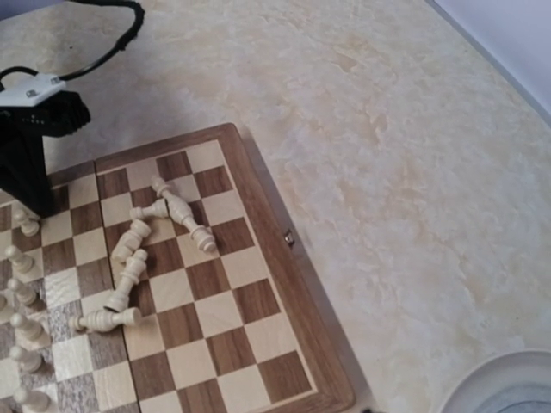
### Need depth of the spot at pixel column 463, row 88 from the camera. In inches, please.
19.8 in.

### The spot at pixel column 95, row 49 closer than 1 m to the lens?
Yes.

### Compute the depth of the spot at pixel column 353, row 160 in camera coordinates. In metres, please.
0.439 m.

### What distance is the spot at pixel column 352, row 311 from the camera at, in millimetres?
348 mm.

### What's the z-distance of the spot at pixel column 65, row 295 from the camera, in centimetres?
33.1 cm.

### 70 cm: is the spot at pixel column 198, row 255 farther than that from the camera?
No.

